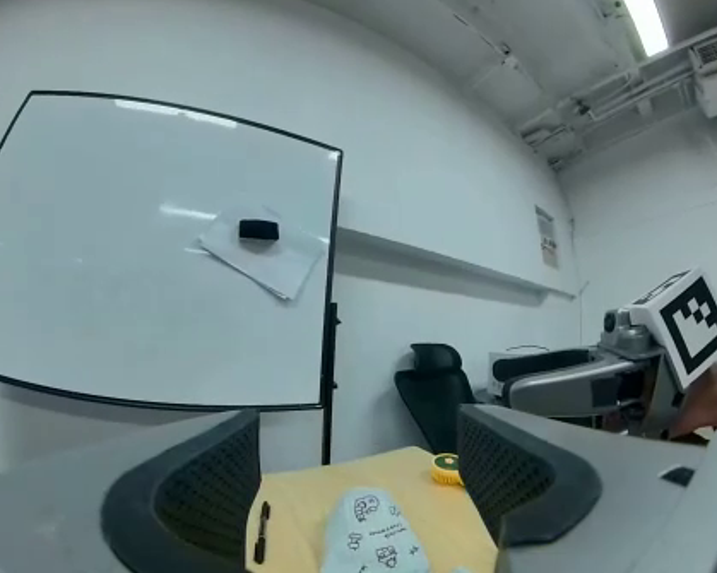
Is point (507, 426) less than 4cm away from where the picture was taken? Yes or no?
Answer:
no
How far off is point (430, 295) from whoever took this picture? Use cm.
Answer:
139.1cm.
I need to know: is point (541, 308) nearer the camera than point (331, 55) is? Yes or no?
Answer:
no
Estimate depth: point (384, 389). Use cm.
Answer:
Close to 116.5cm.
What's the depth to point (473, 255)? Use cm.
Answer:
139.8cm, roughly.
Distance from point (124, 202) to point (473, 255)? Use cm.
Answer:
Somewhere around 154.4cm.
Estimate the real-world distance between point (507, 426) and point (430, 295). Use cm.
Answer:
Roughly 137.1cm.
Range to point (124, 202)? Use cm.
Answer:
It's about 53.3cm away.
